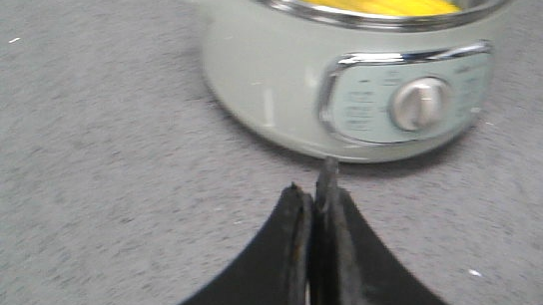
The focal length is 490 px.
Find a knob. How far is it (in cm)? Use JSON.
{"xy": [417, 104], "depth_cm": 30.5}
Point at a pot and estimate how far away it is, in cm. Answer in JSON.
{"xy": [320, 58], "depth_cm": 29.5}
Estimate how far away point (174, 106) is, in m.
0.410
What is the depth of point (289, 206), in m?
0.105
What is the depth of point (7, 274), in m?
0.290
